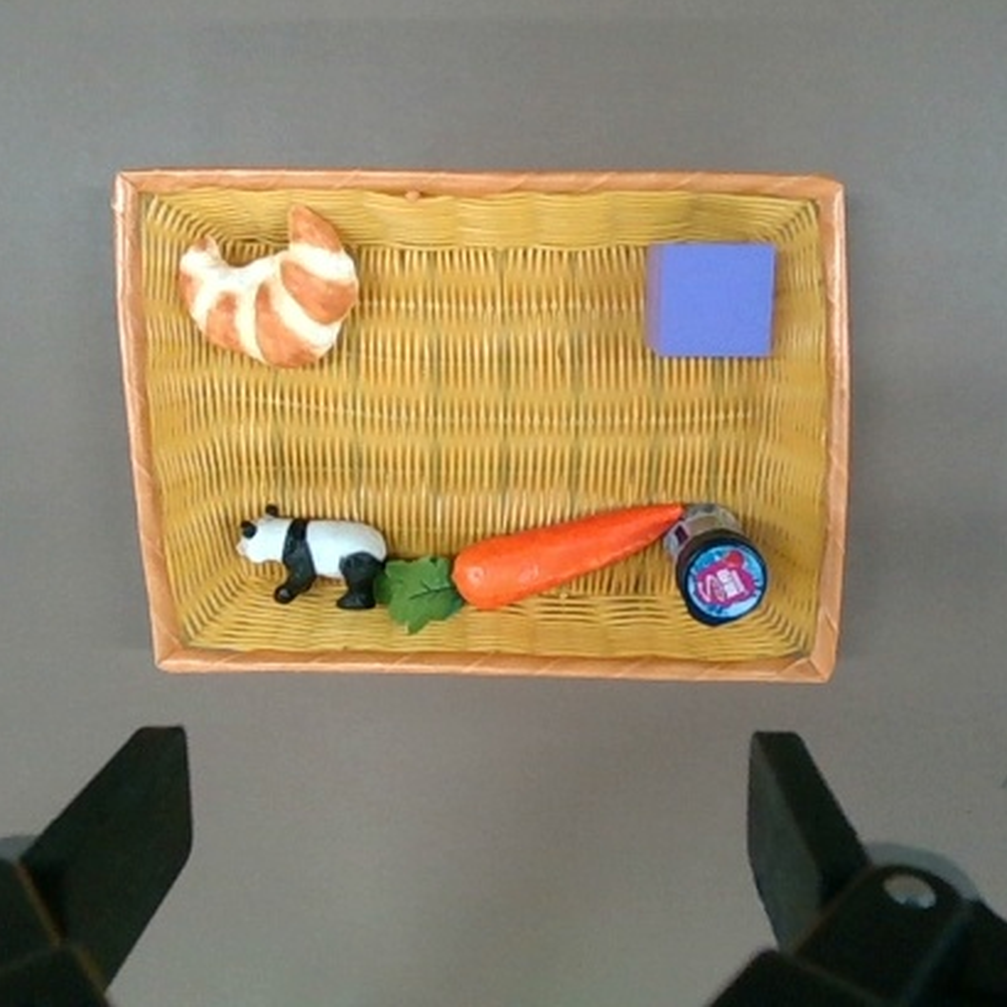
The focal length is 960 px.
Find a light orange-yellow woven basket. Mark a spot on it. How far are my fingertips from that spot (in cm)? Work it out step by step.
Where the fingertips would meet: at (468, 787), depth ~ 16.4 cm
Light orange-yellow woven basket: at (489, 394), depth ~ 58.6 cm
Ahead = object depth - fingertip depth = 58.6 - 16.4 = 42.2 cm
Right of the fingertips ~ -1.3 cm
Down from the fingertips ~ -8.3 cm
Total distance = sqrt(ahead**2 + right**2 + down**2) = sqrt(42.2**2 + (-1.3)**2 + (-8.3)**2) = 43.0 cm
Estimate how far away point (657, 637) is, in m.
0.571
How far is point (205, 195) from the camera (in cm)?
52.6
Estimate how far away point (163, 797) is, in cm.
14.2
